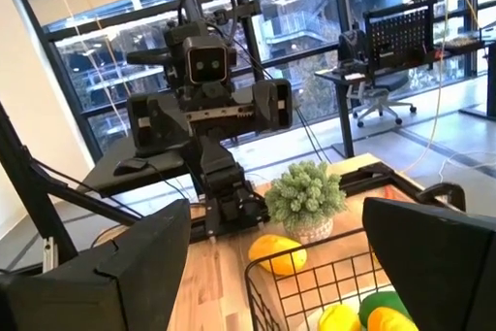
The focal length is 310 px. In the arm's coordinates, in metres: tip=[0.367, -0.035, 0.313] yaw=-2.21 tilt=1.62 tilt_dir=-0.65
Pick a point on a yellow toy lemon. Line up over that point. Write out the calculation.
Yellow toy lemon: pixel (269, 244)
Spot straight below the gripper: below the picture
Offset right in the picture ≈ -0.031 m
Offset up in the picture ≈ 0.362 m
Picture right, in the arm's axes = (cos(yaw), sin(yaw)) = (cos(-2.21), sin(-2.21)) = (-0.597, -0.803)
Picture up, in the arm's axes = (-sin(yaw), cos(yaw)) = (0.803, -0.597)
Move = offset right × picture right + offset up × picture up = -0.031 × (-0.597, -0.803) + 0.362 × (0.803, -0.597) = (0.309, -0.191) m
New position = tip + move = (0.367, -0.035) + (0.309, -0.191) = (0.676, -0.226) m
Length of the move = √(0.309² + (-0.191)²) = 0.363 m
Already lined up (within 0.02 m)? 0.363 ≥ 0.02, so no
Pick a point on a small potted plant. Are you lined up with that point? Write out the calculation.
Small potted plant: pixel (304, 196)
Spot straight below the gripper: below the picture
Offset right in the picture ≈ 0.043 m
Offset up in the picture ≈ 0.386 m
Picture right, in the arm's axes = (cos(yaw), sin(yaw)) = (cos(-2.21), sin(-2.21)) = (-0.597, -0.803)
Picture up, in the arm's axes = (-sin(yaw), cos(yaw)) = (0.803, -0.597)
Move = offset right × picture right + offset up × picture up = 0.043 × (-0.597, -0.803) + 0.386 × (0.803, -0.597) = (0.284, -0.265) m
New position = tip + move = (0.367, -0.035) + (0.284, -0.265) = (0.651, -0.300) m
Length of the move = √(0.284² + (-0.265)²) = 0.388 m
Lined up (within 0.02 m)? 0.388 ≥ 0.02, so no
